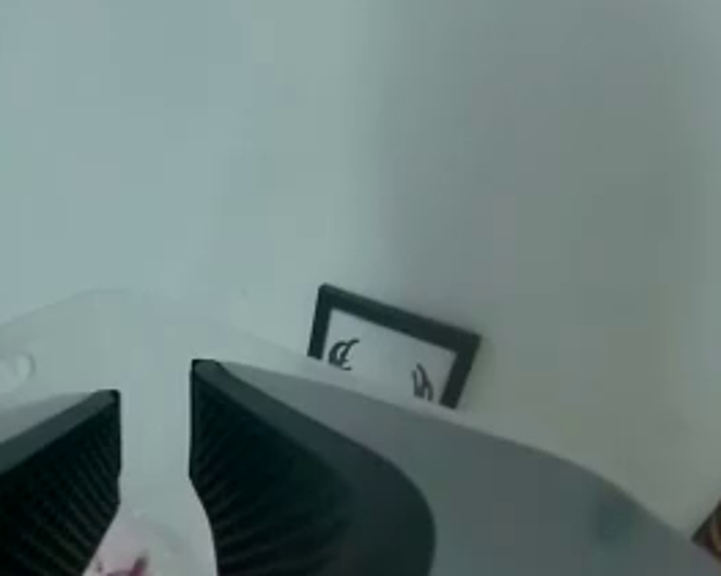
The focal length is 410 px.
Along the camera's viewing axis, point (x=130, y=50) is 0.404 m out.
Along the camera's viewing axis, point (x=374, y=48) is 0.328 m out.
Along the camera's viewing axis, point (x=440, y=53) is 0.316 m out.
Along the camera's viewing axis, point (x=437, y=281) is 0.390 m out.
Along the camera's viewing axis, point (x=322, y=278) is 0.430 m out.
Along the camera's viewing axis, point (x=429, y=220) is 0.373 m out.
